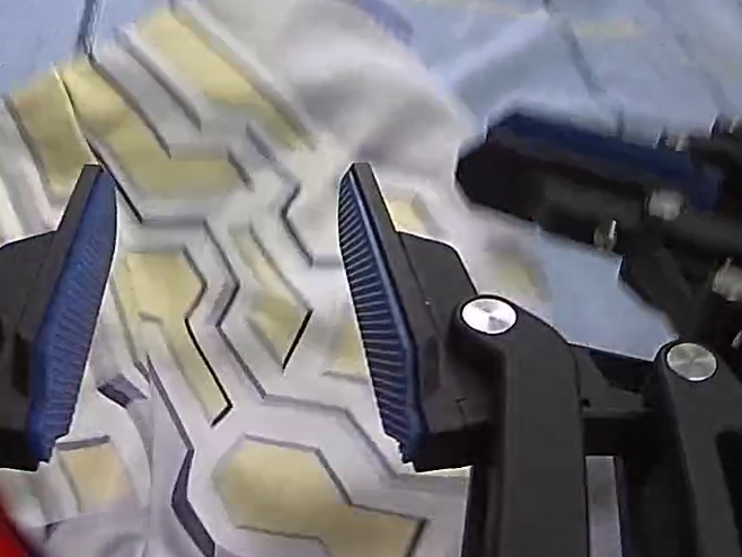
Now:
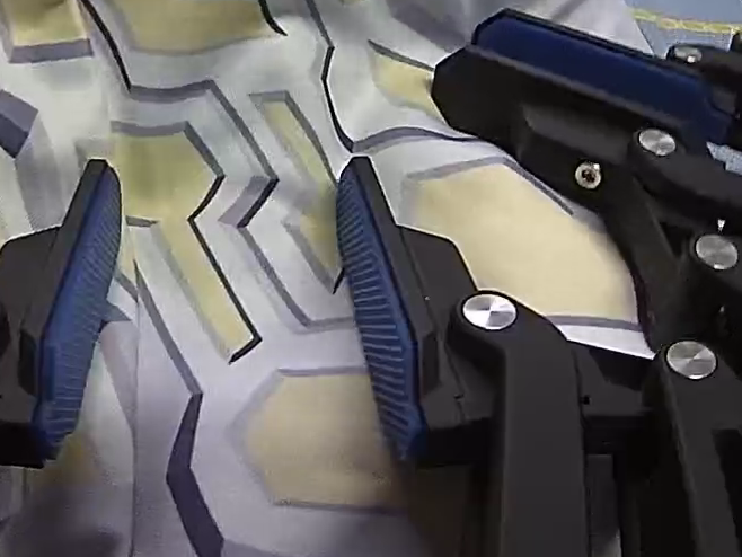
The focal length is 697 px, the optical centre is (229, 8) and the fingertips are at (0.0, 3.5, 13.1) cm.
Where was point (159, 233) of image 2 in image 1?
[162, 328]
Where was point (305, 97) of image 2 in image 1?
[264, 228]
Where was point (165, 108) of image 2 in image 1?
[165, 237]
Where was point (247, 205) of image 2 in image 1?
[222, 307]
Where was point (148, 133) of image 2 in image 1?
[153, 254]
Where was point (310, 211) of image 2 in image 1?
[267, 311]
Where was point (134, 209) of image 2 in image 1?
[144, 308]
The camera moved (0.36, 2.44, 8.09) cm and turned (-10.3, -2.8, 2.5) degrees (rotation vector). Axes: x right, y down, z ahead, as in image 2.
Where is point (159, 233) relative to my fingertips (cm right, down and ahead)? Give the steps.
Same point in image 1: (162, 328)
Lens distortion: too large to triangulate
Depth ≈ 11.5 cm
Right of the camera ≈ -1.2 cm
Down from the camera ≈ 3.9 cm
Offset = (right, down, depth) − fingertips = (-1.2, 3.9, 11.5) − (0.0, 3.5, 13.1) = (-1.2, 0.4, -1.6) cm
Between the fingers? yes
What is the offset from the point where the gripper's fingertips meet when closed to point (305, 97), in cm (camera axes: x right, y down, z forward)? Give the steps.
Same point in image 1: (264, 228)
Lens distortion: too large to triangulate
Depth ≈ 13.0 cm
Right of the camera = (x − centre x) × depth ÷ focal length = (305 − 229) × 13.0 ÷ 697 = 1.4 cm
Down from the camera = (y − centre y) × depth ÷ focal length = (97 − 8) × 13.0 ÷ 697 = 1.7 cm
Offset = (right, down, depth) − fingertips = (1.4, 1.7, 13.0) − (0.0, 3.5, 13.1) = (1.4, -1.8, -0.1) cm
Between the fingers? maybe
